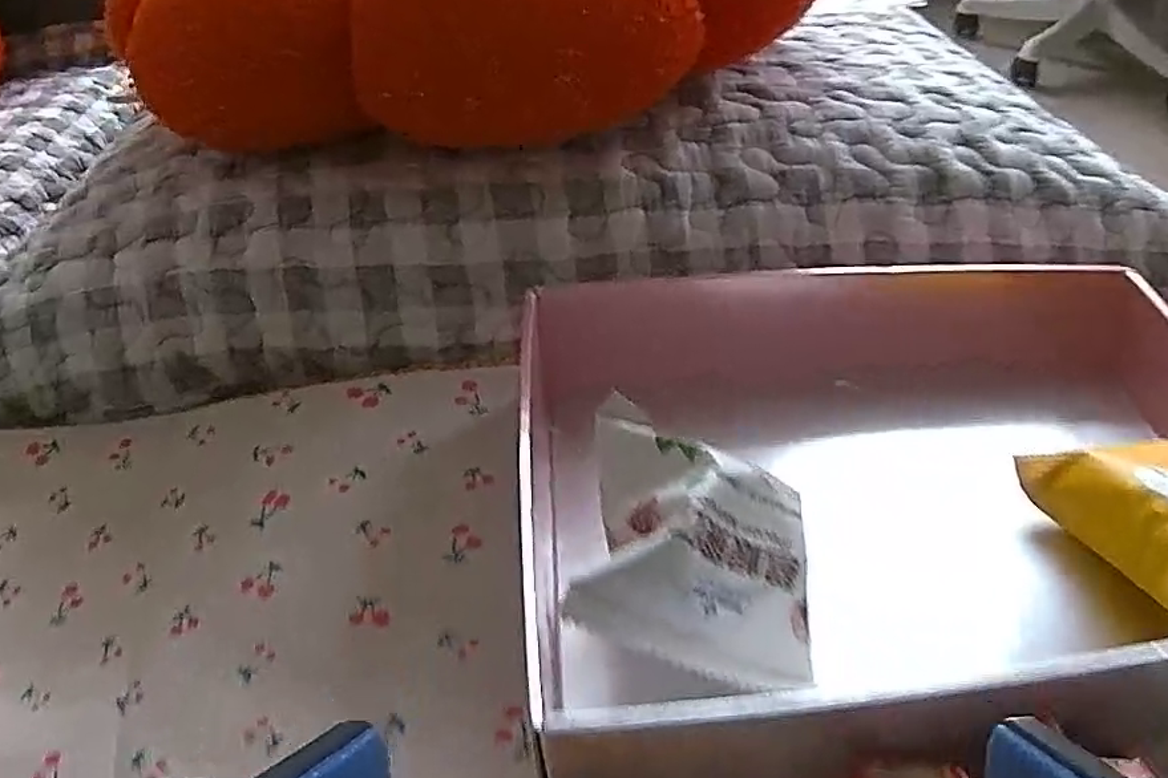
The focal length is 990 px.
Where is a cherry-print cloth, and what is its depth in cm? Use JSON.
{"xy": [64, 619], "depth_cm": 30.1}
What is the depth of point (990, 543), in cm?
32.7
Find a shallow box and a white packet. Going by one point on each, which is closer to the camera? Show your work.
Shallow box: at (890, 392), depth ≈ 38.7 cm
White packet: at (698, 583), depth ≈ 25.6 cm
Depths: 25.6 < 38.7
Closer: white packet
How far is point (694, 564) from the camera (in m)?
0.256
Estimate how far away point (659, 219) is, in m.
0.400
